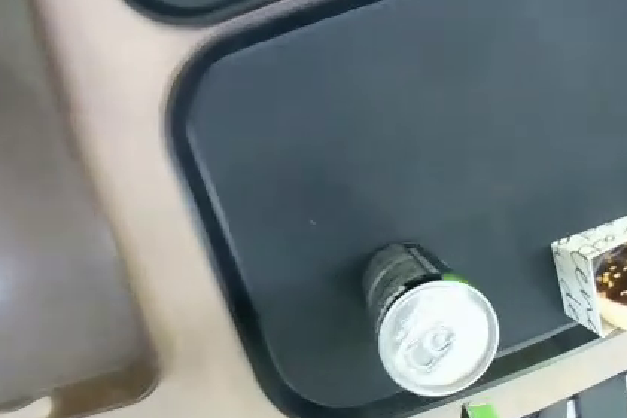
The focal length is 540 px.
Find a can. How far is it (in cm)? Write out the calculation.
Pixel: (435, 323)
Edges: (374, 331), (489, 302)
Size in the image = sqrt((489 - 374)**2 + (331 - 302)**2) = 119 px
Actual size ~ 5.0 cm
Distance = focal length * actual size / size in the image = 540 * 5.0 / 119 = 22.7 cm
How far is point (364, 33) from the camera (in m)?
0.305
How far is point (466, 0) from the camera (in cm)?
29.8
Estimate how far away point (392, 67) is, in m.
0.309
